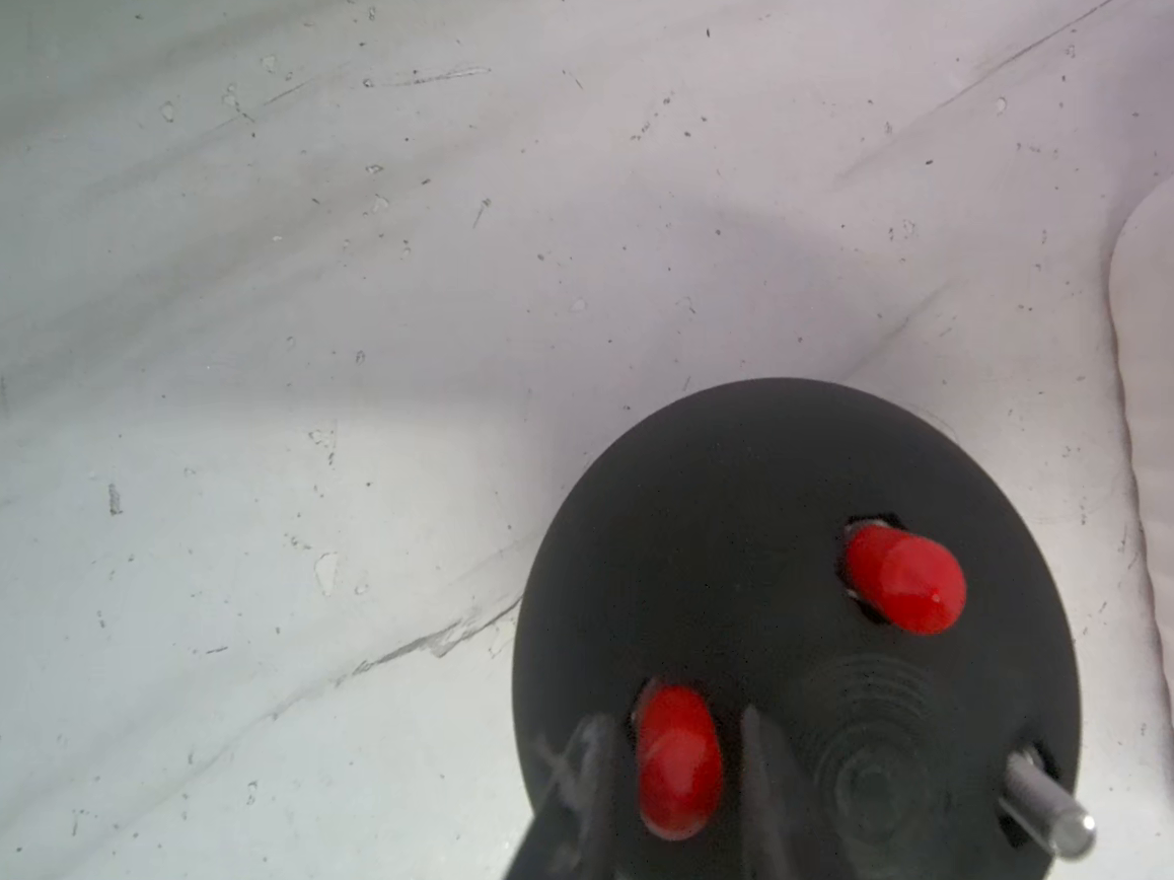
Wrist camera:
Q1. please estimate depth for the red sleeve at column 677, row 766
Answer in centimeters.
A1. 8.8 centimeters

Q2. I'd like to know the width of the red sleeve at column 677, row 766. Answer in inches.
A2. 0.4 inches

